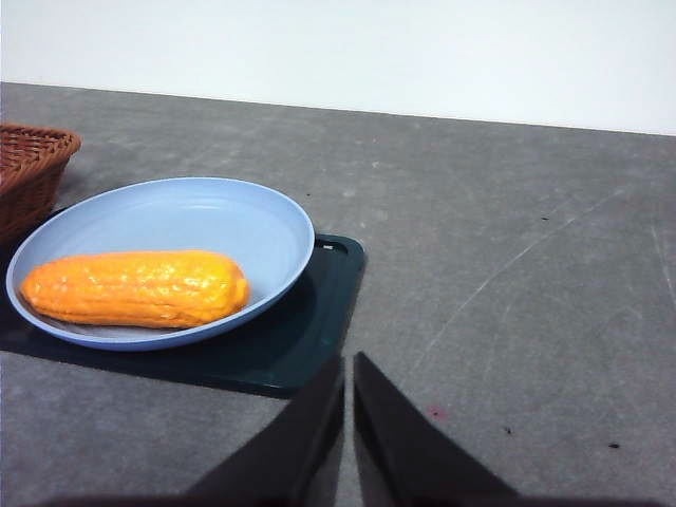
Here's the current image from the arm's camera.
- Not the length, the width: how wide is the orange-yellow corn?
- 4.5cm.
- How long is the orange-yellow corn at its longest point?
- 13.8cm.
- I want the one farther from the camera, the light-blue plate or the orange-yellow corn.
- The light-blue plate.
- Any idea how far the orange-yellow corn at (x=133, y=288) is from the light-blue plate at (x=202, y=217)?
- 14.2cm.
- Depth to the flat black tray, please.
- 30.4cm.
